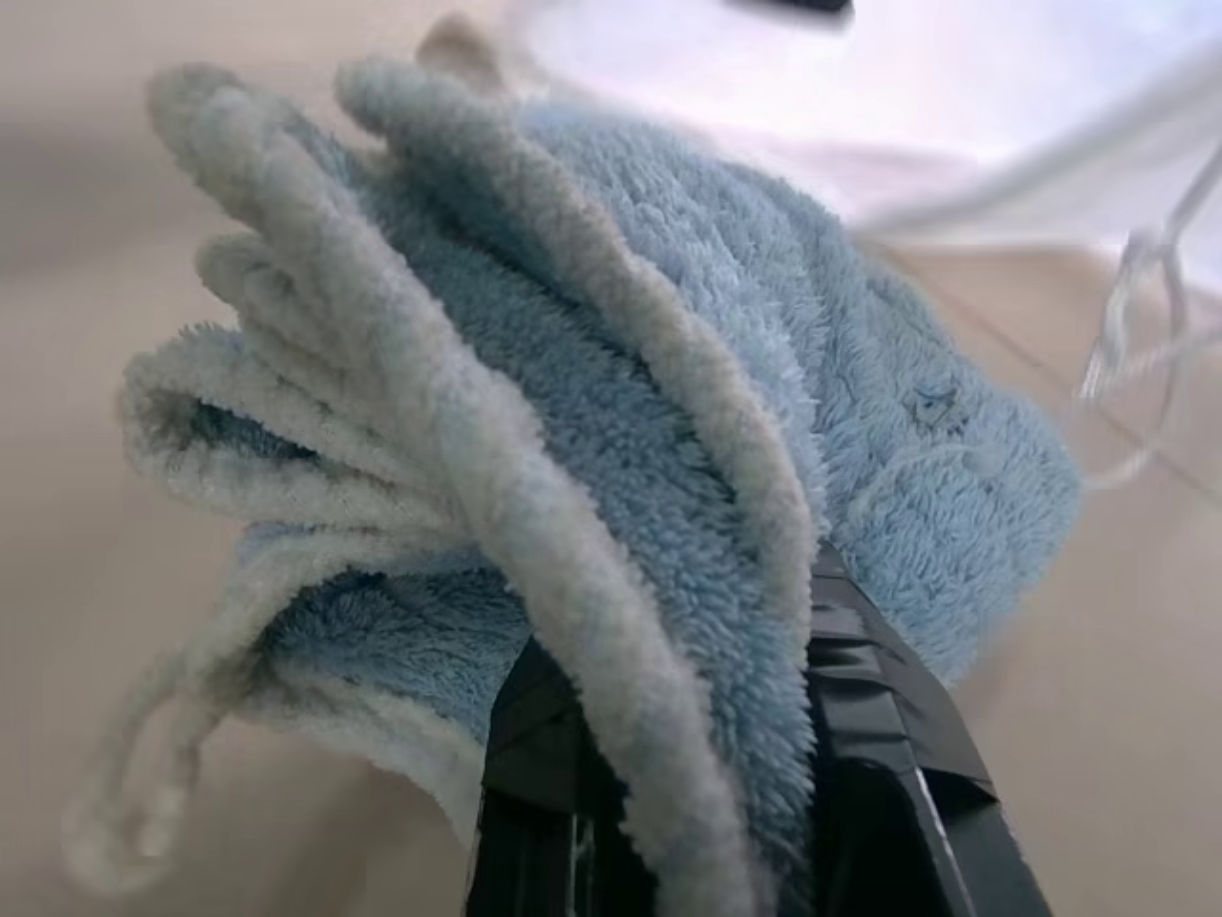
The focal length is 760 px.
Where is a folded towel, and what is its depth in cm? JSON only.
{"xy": [575, 384], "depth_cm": 6.0}
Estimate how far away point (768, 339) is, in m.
0.074
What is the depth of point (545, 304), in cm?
6.2
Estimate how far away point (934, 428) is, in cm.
10.4
